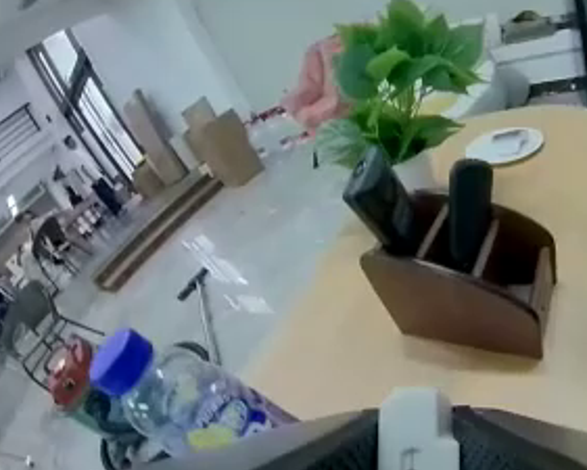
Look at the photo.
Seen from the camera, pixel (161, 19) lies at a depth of 3.14 meters.
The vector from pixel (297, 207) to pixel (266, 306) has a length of 0.85 meters.
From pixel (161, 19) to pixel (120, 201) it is 4.00 meters.
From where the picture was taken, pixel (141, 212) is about 4.38 meters away.
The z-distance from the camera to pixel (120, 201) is 6.31 meters.
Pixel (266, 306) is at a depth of 1.41 meters.
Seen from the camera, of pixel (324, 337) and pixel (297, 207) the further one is pixel (297, 207).
